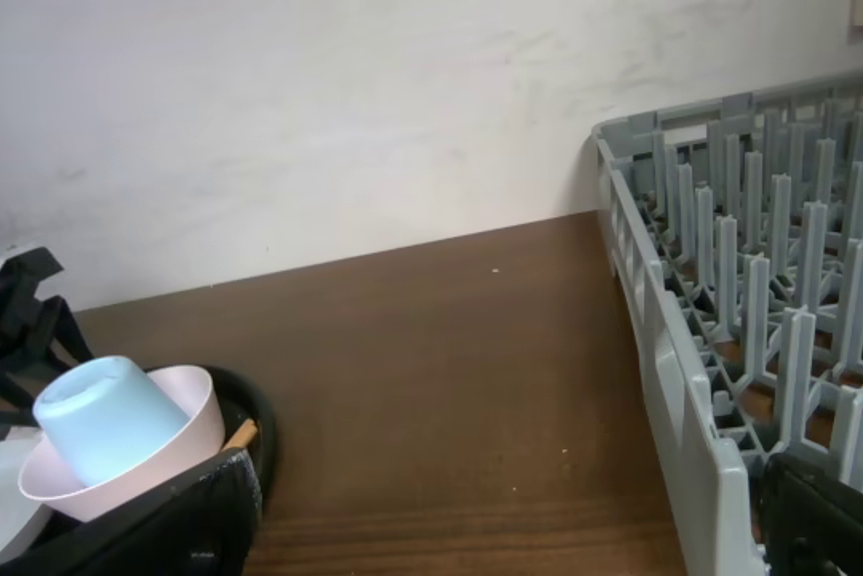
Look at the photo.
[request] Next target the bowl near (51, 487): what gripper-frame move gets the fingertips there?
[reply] Left: 28.4 cm, down: 17.9 cm, forward: 16.8 cm.
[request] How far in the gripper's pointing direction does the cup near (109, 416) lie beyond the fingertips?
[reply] About 18.7 cm.
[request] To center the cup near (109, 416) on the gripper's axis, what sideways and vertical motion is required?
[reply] Left: 24.8 cm, down: 13.8 cm.
